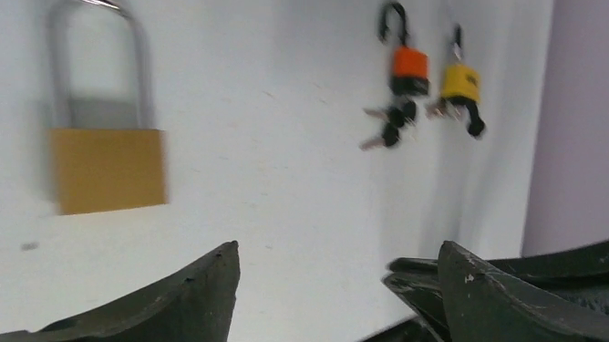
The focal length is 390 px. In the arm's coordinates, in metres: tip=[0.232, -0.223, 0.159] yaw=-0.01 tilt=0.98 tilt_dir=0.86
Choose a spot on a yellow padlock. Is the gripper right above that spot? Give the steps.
Yellow padlock: pixel (460, 81)
Going straight down, the gripper lands at: (179, 203)
Error right in the picture ~ 0.311 m
Error up in the picture ~ 0.098 m
Picture right, in the arm's axes = (cos(yaw), sin(yaw)) = (cos(-0.01), sin(-0.01)) = (1.000, -0.010)
Picture up, in the arm's axes = (-sin(yaw), cos(yaw)) = (0.010, 1.000)
Move = error right * picture right + error up * picture up = 0.311 * (1.000, -0.010) + 0.098 * (0.010, 1.000) = (0.312, 0.095) m
Target = tip + move = (0.232, -0.223) + (0.312, 0.095) = (0.544, -0.128) m
Distance to move = sqrt(0.312**2 + 0.095**2) = 0.326 m
Lined up (within 0.02 m)? 0.326 >= 0.02, so no
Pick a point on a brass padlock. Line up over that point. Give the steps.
Brass padlock: pixel (108, 167)
Going straight down, the gripper lands at: (179, 203)
Error right in the picture ~ -0.043 m
Error up in the picture ~ 0.028 m
Picture right, in the arm's axes = (cos(yaw), sin(yaw)) = (cos(-0.01), sin(-0.01)) = (1.000, -0.010)
Picture up, in the arm's axes = (-sin(yaw), cos(yaw)) = (0.010, 1.000)
Move = error right * picture right + error up * picture up = -0.043 * (1.000, -0.010) + 0.028 * (0.010, 1.000) = (-0.043, 0.028) m
Target = tip + move = (0.232, -0.223) + (-0.043, 0.028) = (0.189, -0.195) m
Distance to move = sqrt((-0.043)**2 + 0.028**2) = 0.051 m
Lined up before the move (within 0.02 m)? 0.051 >= 0.02, so no
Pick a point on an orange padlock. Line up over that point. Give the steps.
Orange padlock: pixel (408, 66)
Going straight down, the gripper lands at: (179, 203)
Error right in the picture ~ 0.219 m
Error up in the picture ~ 0.106 m
Picture right, in the arm's axes = (cos(yaw), sin(yaw)) = (cos(-0.01), sin(-0.01)) = (1.000, -0.010)
Picture up, in the arm's axes = (-sin(yaw), cos(yaw)) = (0.010, 1.000)
Move = error right * picture right + error up * picture up = 0.219 * (1.000, -0.010) + 0.106 * (0.010, 1.000) = (0.220, 0.104) m
Target = tip + move = (0.232, -0.223) + (0.220, 0.104) = (0.452, -0.119) m
Distance to move = sqrt(0.220**2 + 0.104**2) = 0.243 m
Lined up before the move (within 0.02 m)? 0.243 >= 0.02, so no
